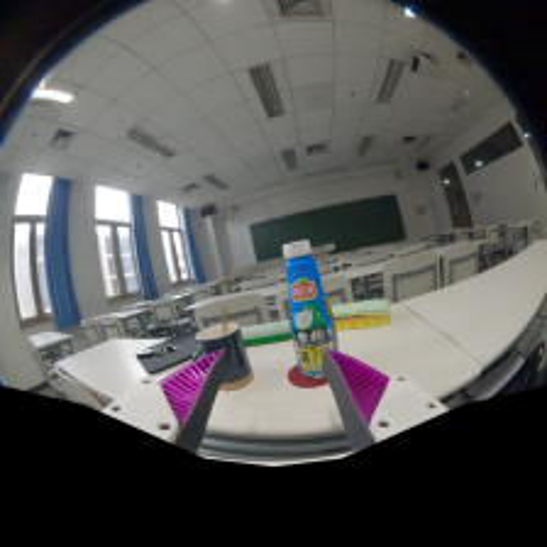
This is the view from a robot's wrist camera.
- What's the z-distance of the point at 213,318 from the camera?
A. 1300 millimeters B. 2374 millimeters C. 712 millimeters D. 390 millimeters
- A. 1300 millimeters
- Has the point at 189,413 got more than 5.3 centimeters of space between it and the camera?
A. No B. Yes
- B. Yes
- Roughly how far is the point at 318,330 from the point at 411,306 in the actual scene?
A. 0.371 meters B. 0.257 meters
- A. 0.371 meters
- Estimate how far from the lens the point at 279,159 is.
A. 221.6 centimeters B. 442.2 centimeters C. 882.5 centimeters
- B. 442.2 centimeters
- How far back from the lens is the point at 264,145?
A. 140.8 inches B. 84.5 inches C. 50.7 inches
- A. 140.8 inches
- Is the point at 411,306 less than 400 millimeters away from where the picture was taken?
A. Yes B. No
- B. No
